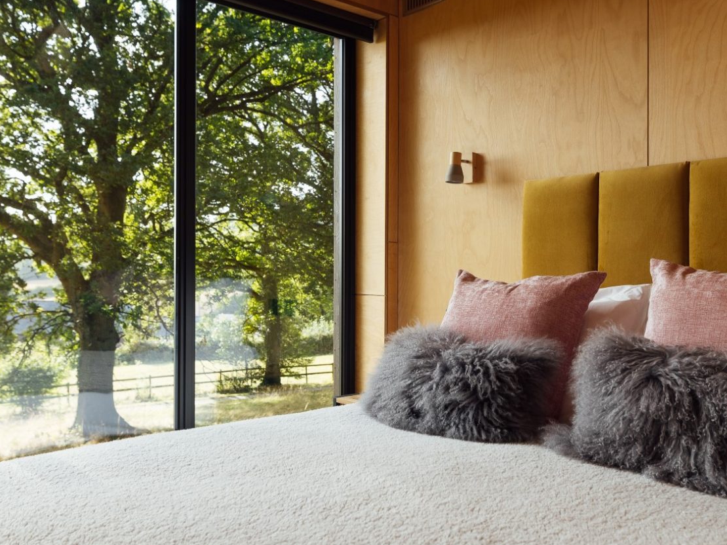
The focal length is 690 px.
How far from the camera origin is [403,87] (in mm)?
3363

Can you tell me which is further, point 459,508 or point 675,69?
point 675,69

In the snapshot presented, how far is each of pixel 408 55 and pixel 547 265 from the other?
1.39 metres

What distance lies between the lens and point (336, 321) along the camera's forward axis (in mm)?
3411

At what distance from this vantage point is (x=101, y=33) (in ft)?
8.77

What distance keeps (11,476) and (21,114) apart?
1.57m

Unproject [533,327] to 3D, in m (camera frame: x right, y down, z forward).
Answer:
(0.47, 0.15, 1.88)

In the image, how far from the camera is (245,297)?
10.0 ft

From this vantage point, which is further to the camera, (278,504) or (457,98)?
(457,98)

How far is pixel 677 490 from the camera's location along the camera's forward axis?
1260 mm

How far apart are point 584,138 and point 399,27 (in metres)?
1.26

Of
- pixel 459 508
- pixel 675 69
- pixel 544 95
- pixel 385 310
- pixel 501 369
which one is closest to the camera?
pixel 459 508

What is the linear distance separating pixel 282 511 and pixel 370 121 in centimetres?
254

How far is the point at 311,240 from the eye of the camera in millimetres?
3312

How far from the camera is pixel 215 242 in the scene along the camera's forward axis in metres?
2.97

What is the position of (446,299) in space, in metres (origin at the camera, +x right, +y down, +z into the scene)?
(0.37, 0.12, 3.09)

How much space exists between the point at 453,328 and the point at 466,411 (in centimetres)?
37

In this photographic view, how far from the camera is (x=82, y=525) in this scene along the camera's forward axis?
1060mm

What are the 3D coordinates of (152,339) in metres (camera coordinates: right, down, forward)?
(-0.84, 0.27, 2.79)

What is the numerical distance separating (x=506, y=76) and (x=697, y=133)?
881 mm

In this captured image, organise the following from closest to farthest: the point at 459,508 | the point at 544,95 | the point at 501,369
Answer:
the point at 459,508
the point at 501,369
the point at 544,95

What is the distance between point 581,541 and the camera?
1.00 meters

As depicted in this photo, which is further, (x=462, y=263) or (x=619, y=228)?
(x=462, y=263)
